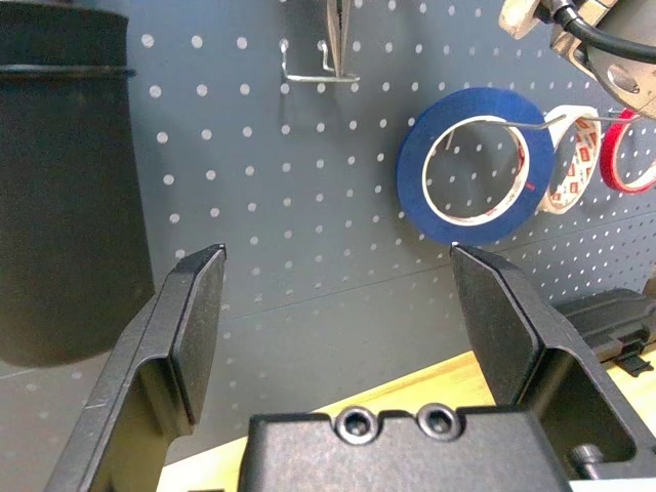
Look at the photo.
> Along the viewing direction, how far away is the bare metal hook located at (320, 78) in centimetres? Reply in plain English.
Looks like 23.2 centimeters.
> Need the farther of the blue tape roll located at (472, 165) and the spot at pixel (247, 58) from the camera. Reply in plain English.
The blue tape roll located at (472, 165) is the farther one.
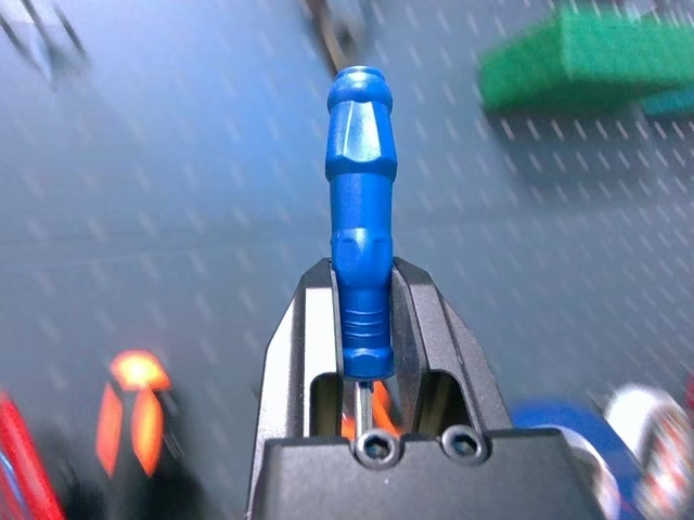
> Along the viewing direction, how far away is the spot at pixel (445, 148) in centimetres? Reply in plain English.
Looks like 26.5 centimeters.
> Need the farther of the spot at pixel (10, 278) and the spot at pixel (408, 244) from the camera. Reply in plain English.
The spot at pixel (408, 244) is the farther one.
